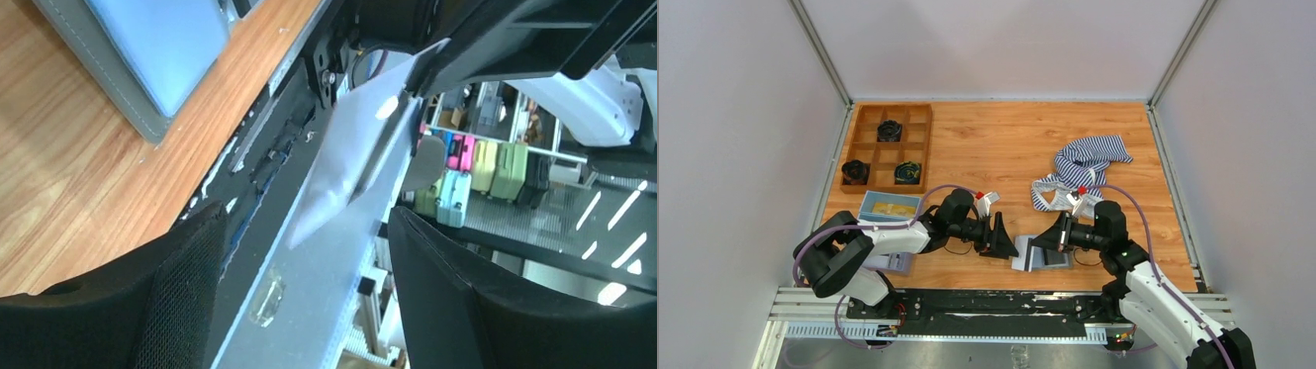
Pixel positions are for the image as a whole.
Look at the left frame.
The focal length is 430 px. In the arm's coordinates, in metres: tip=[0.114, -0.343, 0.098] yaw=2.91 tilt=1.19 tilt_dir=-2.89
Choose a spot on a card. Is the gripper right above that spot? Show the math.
Card: pixel (349, 150)
Where the gripper would land: (115, 156)
Gap right in the image ≈ 0.016 m
Gap up in the image ≈ 0.017 m
Image right, in the arm's axes = (cos(yaw), sin(yaw)) = (cos(2.91), sin(2.91)) = (-0.973, 0.230)
Image up, in the arm's axes = (-sin(yaw), cos(yaw)) = (-0.230, -0.973)
Move = gap right × image right + gap up × image up = 0.016 × (-0.973, 0.230) + 0.017 × (-0.230, -0.973) = (-0.019, -0.013) m
Target = tip + move = (0.114, -0.343) + (-0.019, -0.013) = (0.095, -0.356) m
Distance to move = √((-0.019)² + (-0.013)²) = 0.023 m
Lined up (within 0.02 m)? 0.023 ≥ 0.02, so no
